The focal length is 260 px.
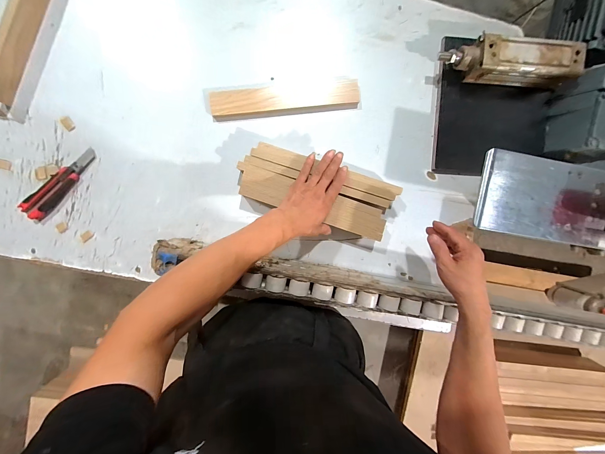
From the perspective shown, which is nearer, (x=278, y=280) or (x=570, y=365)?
(x=278, y=280)

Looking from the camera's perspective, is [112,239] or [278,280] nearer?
[278,280]

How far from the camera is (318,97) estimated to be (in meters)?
0.540

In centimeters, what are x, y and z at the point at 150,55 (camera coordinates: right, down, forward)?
(-30.0, -33.9, 50.9)

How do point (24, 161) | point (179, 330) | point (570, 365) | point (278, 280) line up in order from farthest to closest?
point (570, 365) → point (24, 161) → point (278, 280) → point (179, 330)

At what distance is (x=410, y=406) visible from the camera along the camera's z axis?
1349 millimetres

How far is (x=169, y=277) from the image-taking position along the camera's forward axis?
1.017ft

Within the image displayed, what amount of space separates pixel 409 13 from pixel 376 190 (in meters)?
0.387

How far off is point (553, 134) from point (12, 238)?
3.860ft

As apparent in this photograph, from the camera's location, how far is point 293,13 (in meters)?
0.519

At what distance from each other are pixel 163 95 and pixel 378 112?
0.446 metres

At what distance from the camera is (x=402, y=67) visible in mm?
553

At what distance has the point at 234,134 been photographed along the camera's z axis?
53.4cm

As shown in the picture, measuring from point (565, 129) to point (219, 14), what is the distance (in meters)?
0.763

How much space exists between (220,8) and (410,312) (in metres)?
0.689

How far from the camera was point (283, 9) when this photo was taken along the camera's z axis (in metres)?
0.518

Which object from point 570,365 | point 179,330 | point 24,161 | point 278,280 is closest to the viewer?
point 179,330

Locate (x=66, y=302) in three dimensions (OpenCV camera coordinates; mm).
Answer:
(-1214, 388, 1322)

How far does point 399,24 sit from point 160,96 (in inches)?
20.48

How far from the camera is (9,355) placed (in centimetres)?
139.4

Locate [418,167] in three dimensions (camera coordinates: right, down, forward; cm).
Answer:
(25.7, -13.0, 56.8)

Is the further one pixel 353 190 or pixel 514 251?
pixel 514 251

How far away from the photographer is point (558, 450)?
4.056 ft
